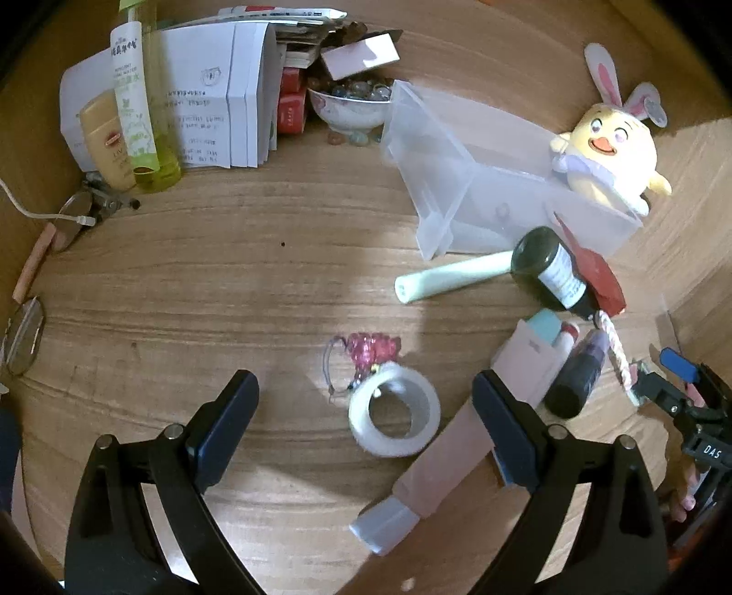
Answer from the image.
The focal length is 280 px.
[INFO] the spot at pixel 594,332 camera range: 16 cm
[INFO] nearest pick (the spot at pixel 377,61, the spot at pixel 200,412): the spot at pixel 200,412
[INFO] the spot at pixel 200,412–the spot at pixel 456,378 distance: 12 cm
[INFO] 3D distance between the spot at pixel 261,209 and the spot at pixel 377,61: 19 cm
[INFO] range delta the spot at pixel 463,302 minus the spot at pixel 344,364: 3 cm
